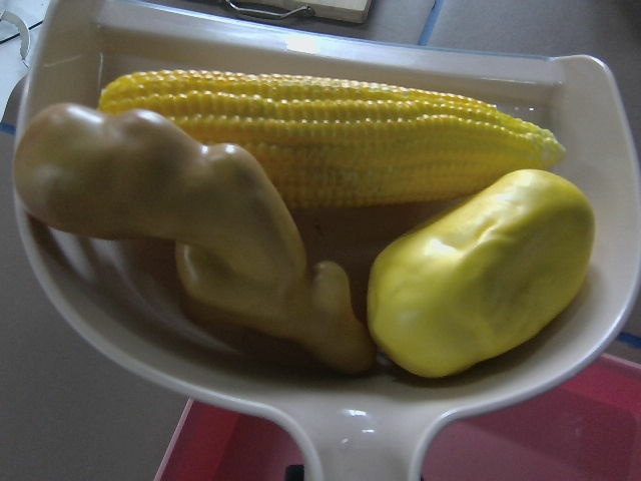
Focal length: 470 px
Now determine: pixel (490, 364) or pixel (154, 51), which is farther from the camera?
A) pixel (490, 364) B) pixel (154, 51)

B

What is the distance between pixel (355, 60) and pixel (444, 170), measured point to point?
A) 0.076 meters B) 0.044 meters C) 0.229 meters D) 0.132 meters

A

Answer this for the image: pixel (355, 60) closer to the camera than pixel (444, 170)?
A) No B) Yes

A

